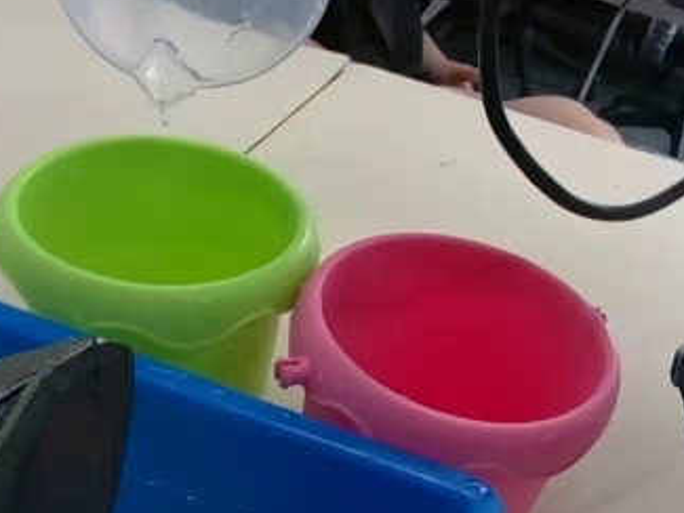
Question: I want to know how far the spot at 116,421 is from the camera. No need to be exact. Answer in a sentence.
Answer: The z-distance from the camera to the spot at 116,421 is 4 inches.

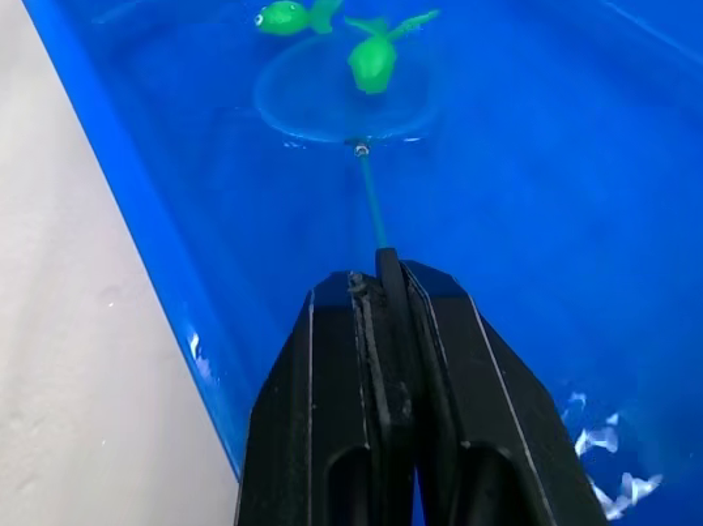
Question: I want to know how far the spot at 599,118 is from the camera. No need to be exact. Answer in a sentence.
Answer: The z-distance from the camera to the spot at 599,118 is 7 inches.

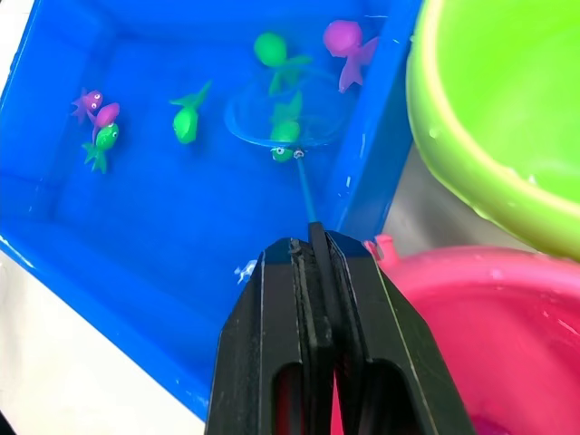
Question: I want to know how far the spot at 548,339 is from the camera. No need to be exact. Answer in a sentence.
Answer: The z-distance from the camera to the spot at 548,339 is 5 inches.

